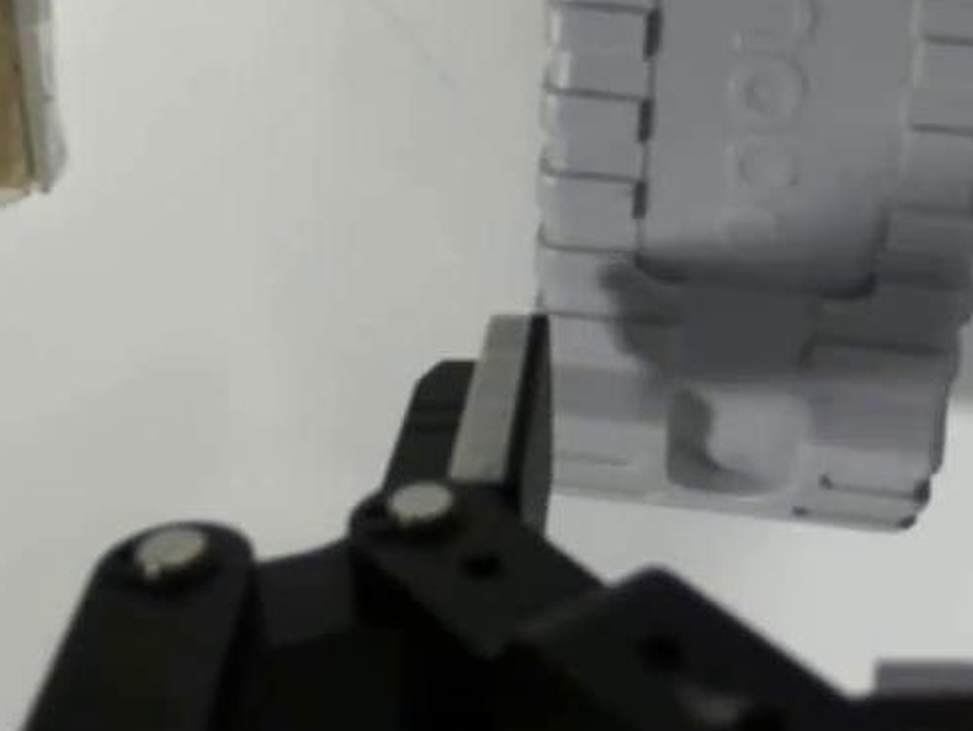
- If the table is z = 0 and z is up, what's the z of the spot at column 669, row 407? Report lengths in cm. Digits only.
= 5.2
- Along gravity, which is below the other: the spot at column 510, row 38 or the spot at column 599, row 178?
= spot at column 510, row 38
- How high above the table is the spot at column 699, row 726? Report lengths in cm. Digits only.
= 13.6
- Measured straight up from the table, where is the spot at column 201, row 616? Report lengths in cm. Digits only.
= 12.3
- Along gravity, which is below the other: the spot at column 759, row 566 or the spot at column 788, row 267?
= spot at column 759, row 566
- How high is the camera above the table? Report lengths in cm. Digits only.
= 20.0
